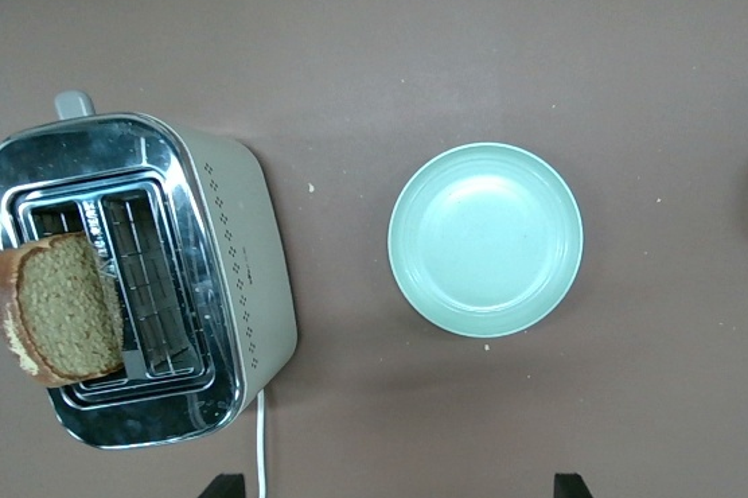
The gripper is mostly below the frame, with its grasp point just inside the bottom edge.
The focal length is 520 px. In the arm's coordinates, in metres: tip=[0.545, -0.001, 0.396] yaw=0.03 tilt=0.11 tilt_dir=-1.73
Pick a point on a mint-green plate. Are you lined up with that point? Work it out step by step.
Mint-green plate: pixel (486, 228)
Where the gripper would land: (432, 273)
Error right in the picture ≈ 0.056 m
Error up in the picture ≈ 0.046 m
Picture right, in the arm's axes = (cos(yaw), sin(yaw)) = (cos(0.03), sin(0.03)) = (1.000, 0.030)
Picture up, in the arm's axes = (-sin(yaw), cos(yaw)) = (-0.030, 1.000)
Move = error right × picture right + error up × picture up = 0.056 × (1.000, 0.030) + 0.046 × (-0.030, 1.000) = (0.055, 0.048) m
New position = tip + move = (0.545, -0.001) + (0.055, 0.048) = (0.600, 0.047) m
Distance to move = √(0.055² + 0.048²) = 0.073 m
Lined up (within 0.02 m)? 0.073 ≥ 0.02, so no
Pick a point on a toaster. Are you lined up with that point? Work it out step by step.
Toaster: pixel (168, 199)
Where the gripper would land: (432, 273)
Error right in the picture ≈ -0.181 m
Error up in the picture ≈ 0.085 m
Picture right, in the arm's axes = (cos(yaw), sin(yaw)) = (cos(0.03), sin(0.03)) = (1.000, 0.030)
Picture up, in the arm's axes = (-sin(yaw), cos(yaw)) = (-0.030, 1.000)
Move = error right × picture right + error up × picture up = -0.181 × (1.000, 0.030) + 0.085 × (-0.030, 1.000) = (-0.184, 0.080) m
New position = tip + move = (0.545, -0.001) + (-0.184, 0.080) = (0.361, 0.079) m
Distance to move = √((-0.184)² + 0.080²) = 0.201 m
Lined up (within 0.02 m)? 0.201 ≥ 0.02, so no
